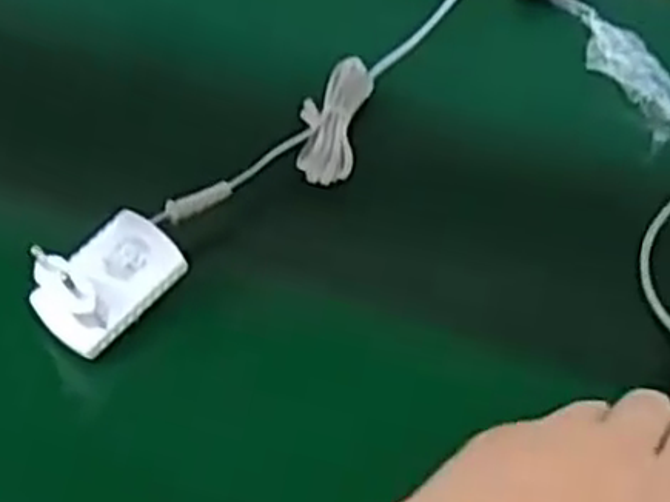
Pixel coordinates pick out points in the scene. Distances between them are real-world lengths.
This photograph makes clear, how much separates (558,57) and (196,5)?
238 mm

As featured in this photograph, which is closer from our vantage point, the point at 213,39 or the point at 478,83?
the point at 478,83

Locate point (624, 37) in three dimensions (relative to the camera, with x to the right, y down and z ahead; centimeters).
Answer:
(15.0, -11.0, 54.5)

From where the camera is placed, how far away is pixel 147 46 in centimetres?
63.7

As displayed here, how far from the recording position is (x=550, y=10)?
1.870 feet

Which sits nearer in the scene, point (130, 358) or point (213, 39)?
point (130, 358)

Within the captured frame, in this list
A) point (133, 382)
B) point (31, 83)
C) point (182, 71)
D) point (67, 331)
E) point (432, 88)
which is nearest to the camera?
point (67, 331)

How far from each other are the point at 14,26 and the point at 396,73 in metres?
0.223

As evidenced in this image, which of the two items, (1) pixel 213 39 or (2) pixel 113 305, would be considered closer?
(2) pixel 113 305

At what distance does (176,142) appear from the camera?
0.660m

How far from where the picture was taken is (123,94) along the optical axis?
24.88 inches

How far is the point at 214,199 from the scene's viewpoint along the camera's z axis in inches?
17.88

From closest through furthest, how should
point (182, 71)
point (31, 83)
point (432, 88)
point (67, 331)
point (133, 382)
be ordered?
point (67, 331), point (133, 382), point (432, 88), point (31, 83), point (182, 71)

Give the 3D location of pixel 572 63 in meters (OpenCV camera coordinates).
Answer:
(0.123, -0.097, 0.544)

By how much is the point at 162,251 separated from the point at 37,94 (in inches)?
8.90

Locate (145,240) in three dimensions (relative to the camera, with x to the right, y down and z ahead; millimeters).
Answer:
(-79, -4, 421)

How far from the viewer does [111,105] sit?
62.8cm

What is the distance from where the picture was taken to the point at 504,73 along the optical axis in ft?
1.766

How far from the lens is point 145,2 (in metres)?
0.631

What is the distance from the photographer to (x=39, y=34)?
588mm

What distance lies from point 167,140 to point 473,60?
0.216 metres

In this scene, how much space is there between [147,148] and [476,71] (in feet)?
0.737

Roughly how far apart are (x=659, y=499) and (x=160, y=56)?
441mm
